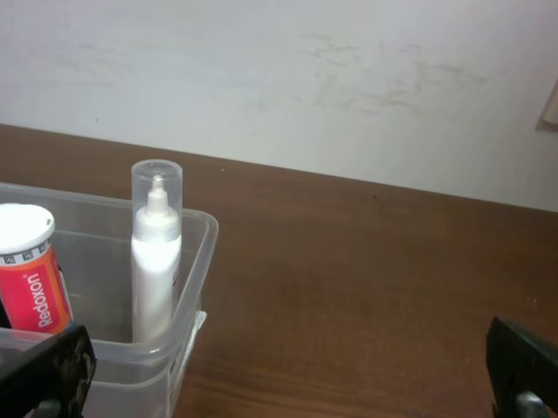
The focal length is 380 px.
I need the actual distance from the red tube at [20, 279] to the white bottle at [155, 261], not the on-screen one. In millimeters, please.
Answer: 72 mm.
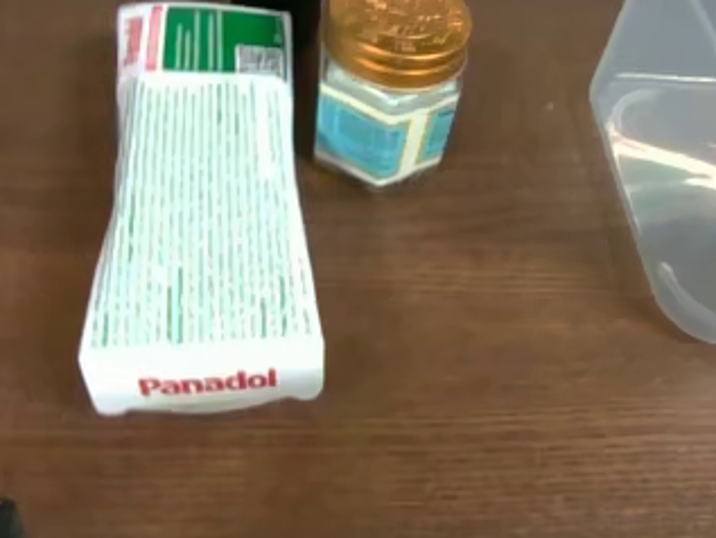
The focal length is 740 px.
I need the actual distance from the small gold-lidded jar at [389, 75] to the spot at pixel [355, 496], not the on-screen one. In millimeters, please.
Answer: 104 mm.
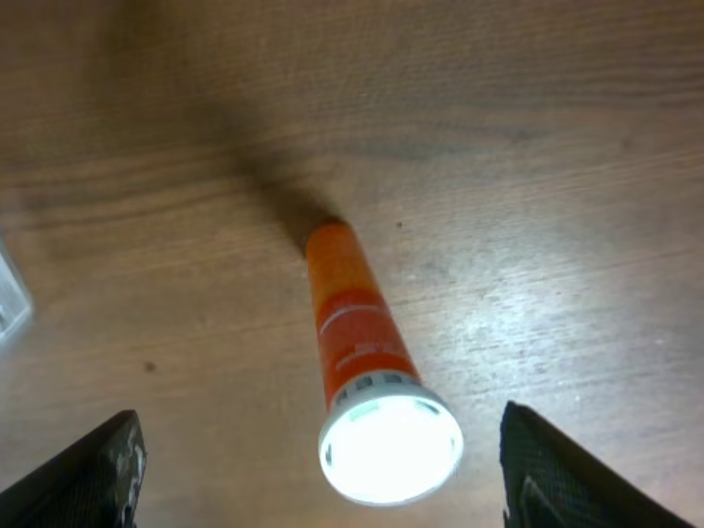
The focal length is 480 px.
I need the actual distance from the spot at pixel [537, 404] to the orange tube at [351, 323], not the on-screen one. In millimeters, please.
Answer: 198 mm.
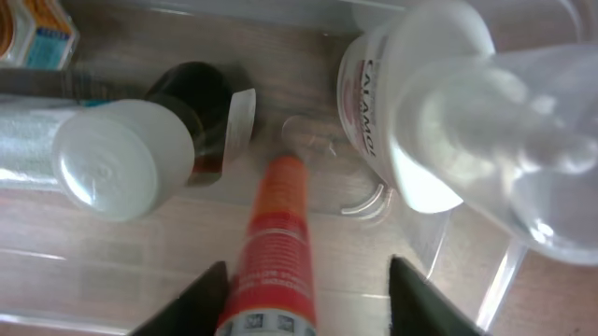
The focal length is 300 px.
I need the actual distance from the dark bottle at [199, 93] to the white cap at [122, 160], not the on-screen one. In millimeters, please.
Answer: 44 mm.
